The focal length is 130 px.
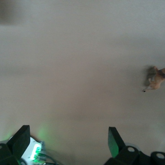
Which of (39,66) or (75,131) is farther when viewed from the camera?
(75,131)

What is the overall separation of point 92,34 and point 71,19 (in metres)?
0.084

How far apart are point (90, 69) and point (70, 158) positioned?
538mm

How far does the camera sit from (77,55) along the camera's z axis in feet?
1.602

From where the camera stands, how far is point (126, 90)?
0.553 m

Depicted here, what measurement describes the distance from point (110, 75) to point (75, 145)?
0.419m

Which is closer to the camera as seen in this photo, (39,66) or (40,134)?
(39,66)

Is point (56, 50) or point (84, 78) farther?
point (84, 78)

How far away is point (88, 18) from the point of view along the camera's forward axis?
1.432 ft

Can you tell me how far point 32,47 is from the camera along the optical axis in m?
0.474

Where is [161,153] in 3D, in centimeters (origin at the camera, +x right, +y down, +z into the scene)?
(5.8, 5.2, 9.8)

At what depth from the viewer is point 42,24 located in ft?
1.448

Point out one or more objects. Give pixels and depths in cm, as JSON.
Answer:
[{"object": "lion", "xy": [157, 78], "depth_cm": 47.7}]

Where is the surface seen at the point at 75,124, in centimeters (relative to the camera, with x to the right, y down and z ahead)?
(-3.5, 20.1, 63.1)

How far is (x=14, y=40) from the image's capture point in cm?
46.1

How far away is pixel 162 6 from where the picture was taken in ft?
1.400

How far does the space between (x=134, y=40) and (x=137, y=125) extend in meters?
0.396

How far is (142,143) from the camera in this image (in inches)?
27.14
